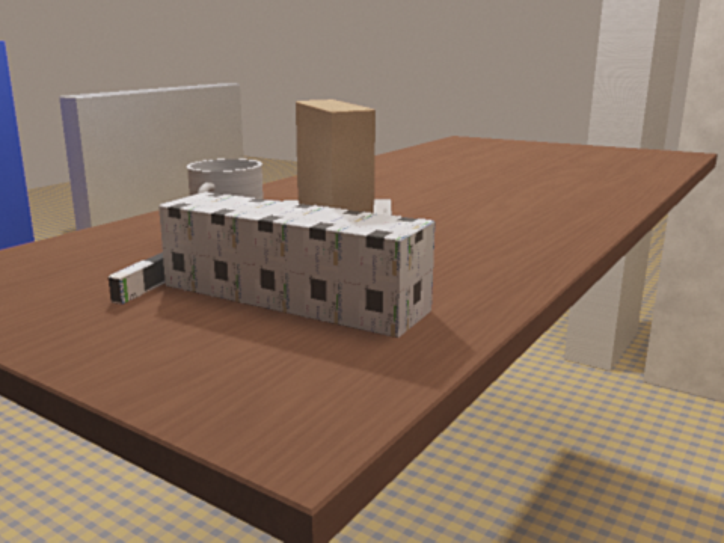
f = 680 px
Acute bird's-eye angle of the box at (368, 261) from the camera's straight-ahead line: 62°
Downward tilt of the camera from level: 18°
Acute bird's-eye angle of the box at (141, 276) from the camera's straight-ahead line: 20°
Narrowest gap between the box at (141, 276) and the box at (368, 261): 0.006m
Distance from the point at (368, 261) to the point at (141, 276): 0.235m
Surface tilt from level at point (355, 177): 90°
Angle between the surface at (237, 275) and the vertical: 0°
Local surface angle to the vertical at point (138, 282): 0°
